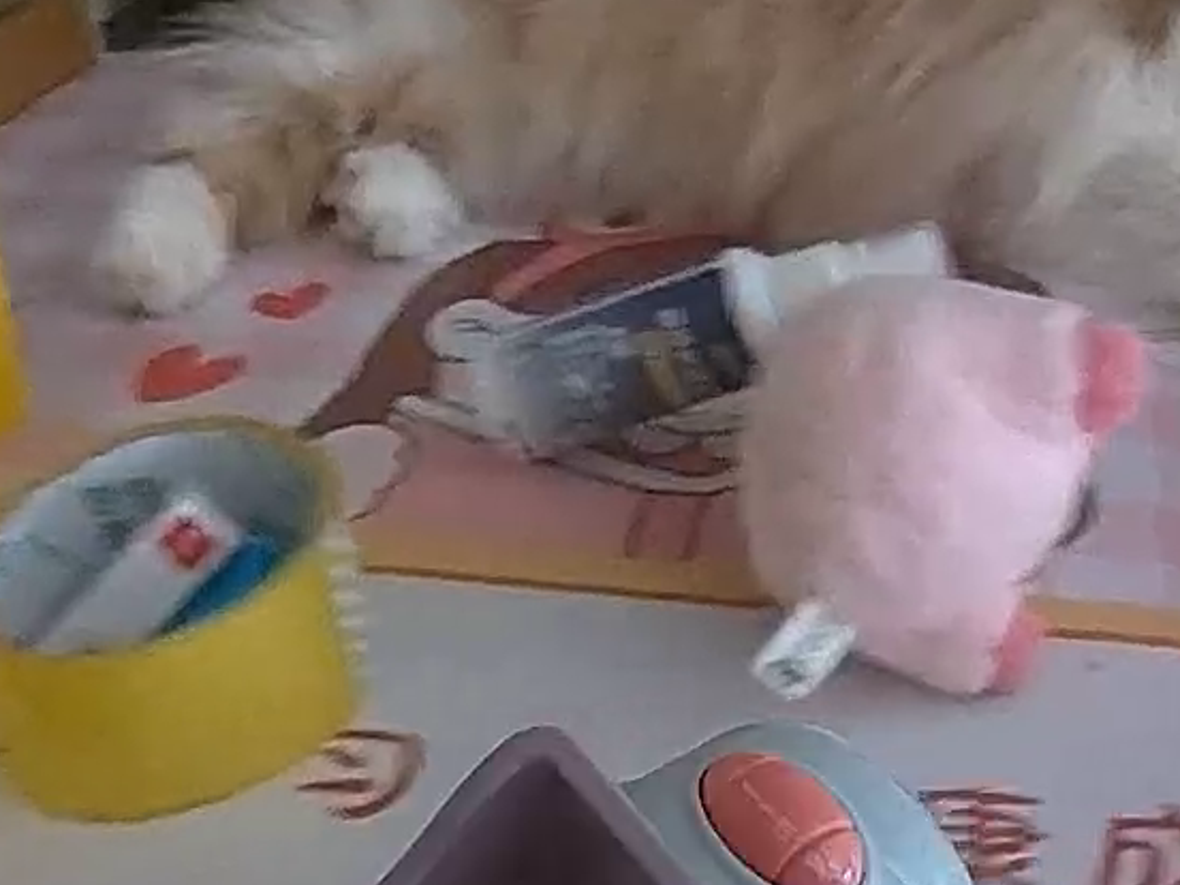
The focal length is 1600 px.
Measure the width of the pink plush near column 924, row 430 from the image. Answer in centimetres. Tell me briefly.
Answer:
Around 6.7 cm across.
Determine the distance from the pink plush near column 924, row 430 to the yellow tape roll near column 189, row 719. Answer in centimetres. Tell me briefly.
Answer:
14.9 cm or so.
